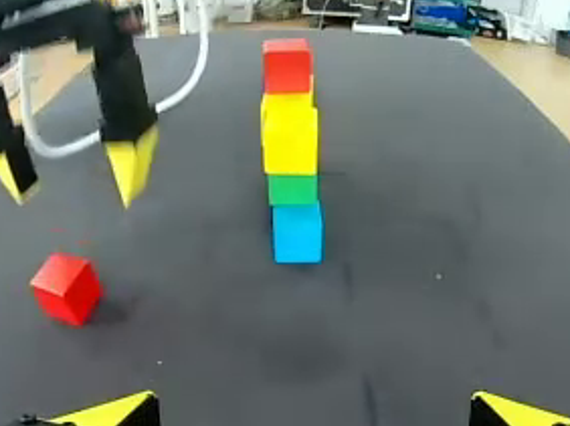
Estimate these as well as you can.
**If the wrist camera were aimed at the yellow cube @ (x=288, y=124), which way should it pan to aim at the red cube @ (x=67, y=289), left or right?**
left

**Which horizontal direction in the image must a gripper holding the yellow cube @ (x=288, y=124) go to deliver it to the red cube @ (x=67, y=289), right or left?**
left

